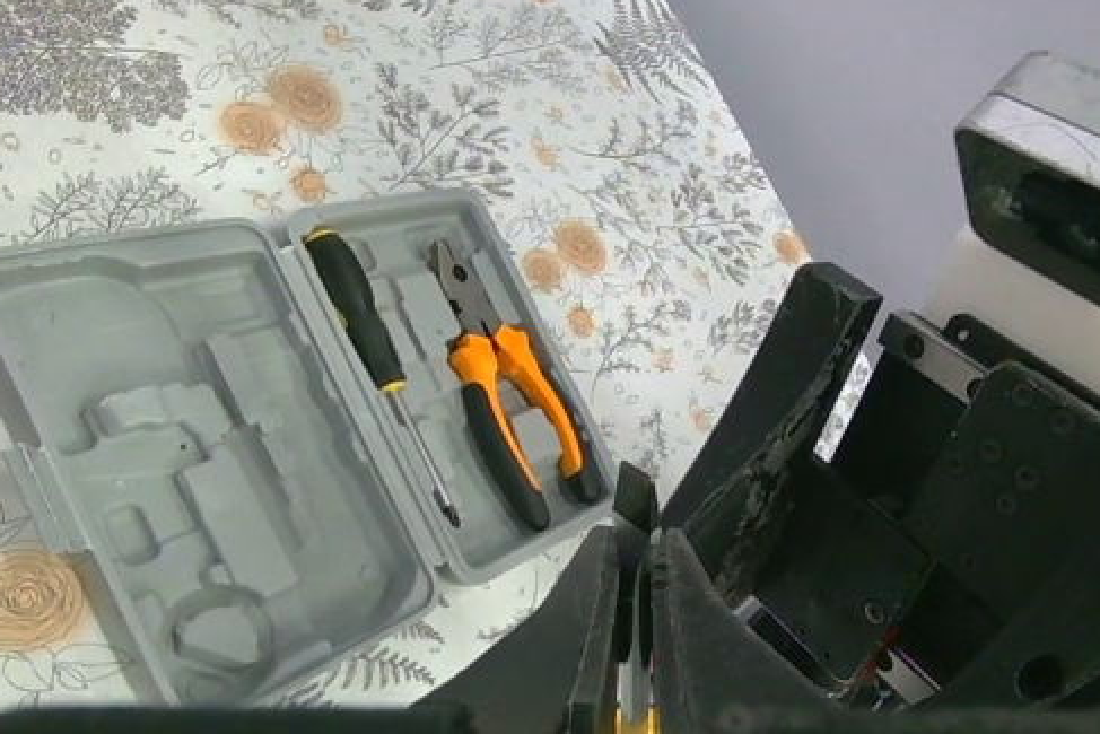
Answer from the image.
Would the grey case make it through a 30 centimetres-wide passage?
yep
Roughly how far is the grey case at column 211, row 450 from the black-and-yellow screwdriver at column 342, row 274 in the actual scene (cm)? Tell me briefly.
10.6 centimetres
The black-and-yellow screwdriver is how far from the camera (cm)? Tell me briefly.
Estimated at 41.8 centimetres.
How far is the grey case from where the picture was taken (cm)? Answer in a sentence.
The grey case sits about 36.3 centimetres away.
